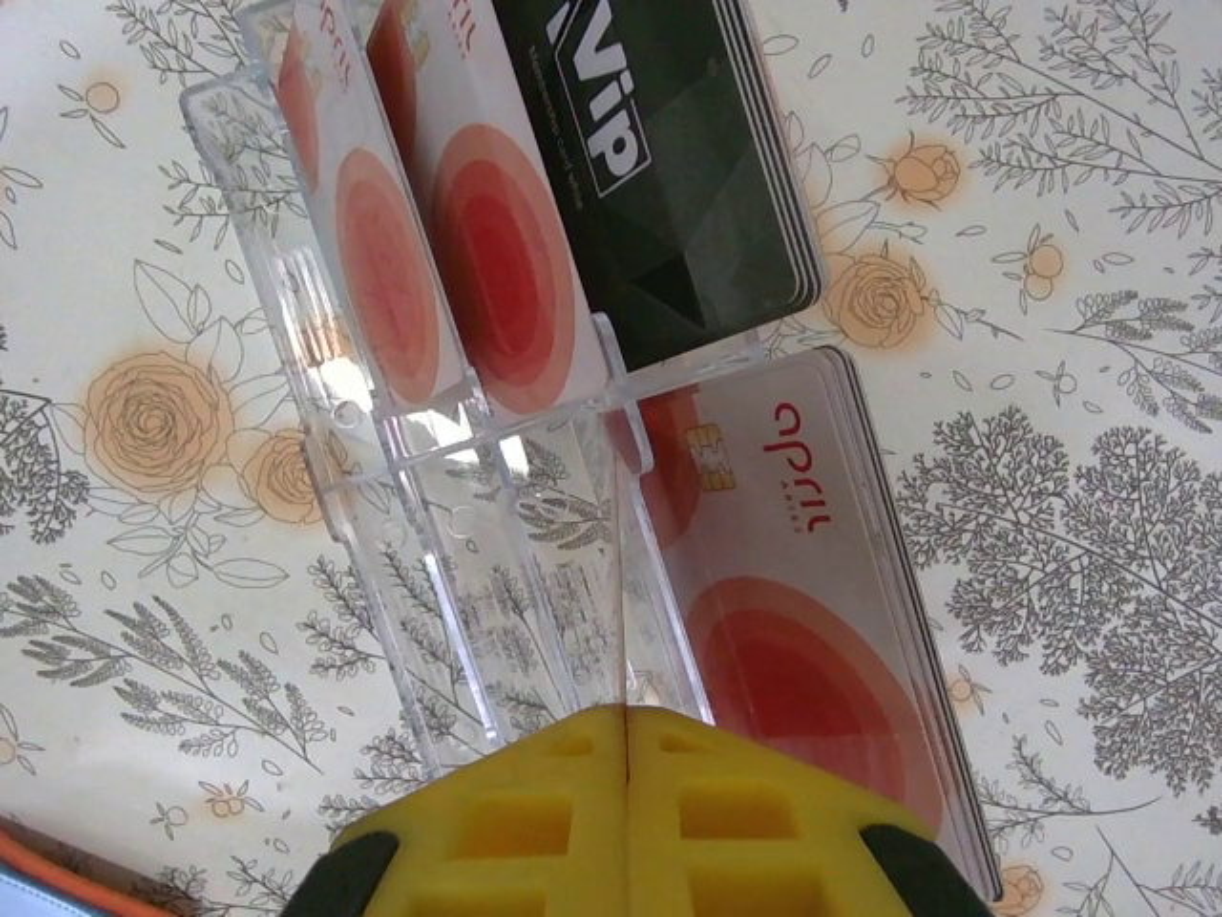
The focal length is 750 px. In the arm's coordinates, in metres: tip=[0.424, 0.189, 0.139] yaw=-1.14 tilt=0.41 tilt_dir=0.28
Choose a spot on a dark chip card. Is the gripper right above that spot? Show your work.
Dark chip card: at (652, 115)
Going straight down, the gripper lands at: (592, 570)
Error right in the image ≈ 0.007 m
Error up in the image ≈ 0.088 m
Image right, in the arm's axes = (cos(yaw), sin(yaw)) = (cos(-1.14), sin(-1.14)) = (0.418, -0.909)
Image up, in the arm's axes = (-sin(yaw), cos(yaw)) = (0.909, 0.418)
Move = error right * image right + error up * image up = 0.007 * (0.418, -0.909) + 0.088 * (0.909, 0.418) = (0.083, 0.030) m
New position = tip + move = (0.424, 0.189) + (0.083, 0.030) = (0.507, 0.219) m
Length of the move = sqrt(0.083^2 + 0.030^2) = 0.088 m
Lined up (within 0.02 m)? 0.088 >= 0.02, so no
